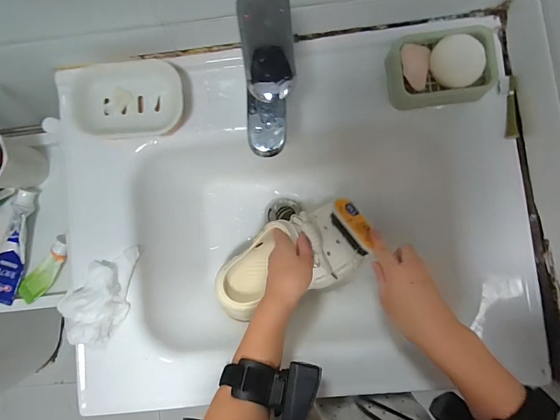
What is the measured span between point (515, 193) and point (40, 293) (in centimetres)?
72.5

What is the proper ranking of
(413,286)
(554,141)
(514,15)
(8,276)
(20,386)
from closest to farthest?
(413,286), (554,141), (514,15), (8,276), (20,386)

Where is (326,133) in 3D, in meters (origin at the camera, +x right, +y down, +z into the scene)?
(0.073, -0.121, 0.546)

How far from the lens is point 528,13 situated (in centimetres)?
42.0

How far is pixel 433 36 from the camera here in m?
0.439

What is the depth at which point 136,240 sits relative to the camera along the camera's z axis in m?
0.477

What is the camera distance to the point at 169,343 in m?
0.487

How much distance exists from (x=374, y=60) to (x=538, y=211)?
283mm

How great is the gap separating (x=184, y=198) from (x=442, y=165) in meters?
0.373

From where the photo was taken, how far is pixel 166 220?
0.514 metres

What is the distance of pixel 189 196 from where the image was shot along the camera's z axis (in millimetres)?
536

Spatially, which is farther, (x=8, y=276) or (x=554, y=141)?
(x=8, y=276)

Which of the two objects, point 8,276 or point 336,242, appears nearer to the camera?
point 336,242

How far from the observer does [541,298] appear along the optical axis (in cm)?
43.8

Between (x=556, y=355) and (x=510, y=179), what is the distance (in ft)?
0.732

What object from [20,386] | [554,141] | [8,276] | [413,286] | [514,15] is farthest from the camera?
[20,386]

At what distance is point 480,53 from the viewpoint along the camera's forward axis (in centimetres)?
43.0

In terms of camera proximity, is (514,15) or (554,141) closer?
(554,141)

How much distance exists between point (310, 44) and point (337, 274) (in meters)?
0.326

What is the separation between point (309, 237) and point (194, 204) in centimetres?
20.0

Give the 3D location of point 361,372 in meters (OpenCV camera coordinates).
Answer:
(0.112, 0.228, 0.477)

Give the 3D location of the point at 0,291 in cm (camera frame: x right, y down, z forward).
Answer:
(-46.3, 13.6, 53.5)

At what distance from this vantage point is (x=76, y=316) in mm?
433
